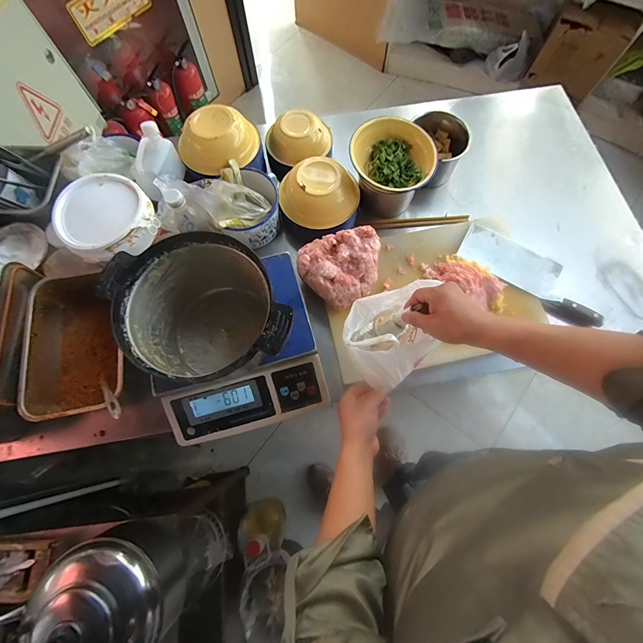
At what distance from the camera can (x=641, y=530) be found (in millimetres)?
155

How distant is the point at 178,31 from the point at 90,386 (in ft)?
6.071

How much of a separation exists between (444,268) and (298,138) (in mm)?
486

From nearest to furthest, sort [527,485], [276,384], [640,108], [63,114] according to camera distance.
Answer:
[527,485], [276,384], [63,114], [640,108]

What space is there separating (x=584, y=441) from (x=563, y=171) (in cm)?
103.7

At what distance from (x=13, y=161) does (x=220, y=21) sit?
151.0cm

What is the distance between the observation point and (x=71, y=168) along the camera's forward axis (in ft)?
2.325

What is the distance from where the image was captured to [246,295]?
0.614m

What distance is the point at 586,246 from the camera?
73.7 centimetres

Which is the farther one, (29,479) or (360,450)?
(29,479)

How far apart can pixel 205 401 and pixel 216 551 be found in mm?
541

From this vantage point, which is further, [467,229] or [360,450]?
[467,229]

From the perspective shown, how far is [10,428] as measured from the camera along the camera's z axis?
603 millimetres

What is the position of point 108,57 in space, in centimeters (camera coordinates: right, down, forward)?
(-98.3, -121.9, 143.8)

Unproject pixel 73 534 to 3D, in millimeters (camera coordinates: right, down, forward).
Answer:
(-511, 439, 643)

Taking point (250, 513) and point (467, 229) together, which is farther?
point (250, 513)

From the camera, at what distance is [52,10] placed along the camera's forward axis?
4.056 feet

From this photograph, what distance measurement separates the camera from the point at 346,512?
1.326 ft

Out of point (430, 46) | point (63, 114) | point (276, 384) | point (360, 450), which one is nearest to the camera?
point (360, 450)

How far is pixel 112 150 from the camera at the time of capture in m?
0.719

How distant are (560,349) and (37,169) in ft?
3.618

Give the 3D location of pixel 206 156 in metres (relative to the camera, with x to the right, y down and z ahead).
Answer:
(-0.272, -0.390, 0.735)

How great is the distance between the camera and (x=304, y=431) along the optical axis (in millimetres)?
1318
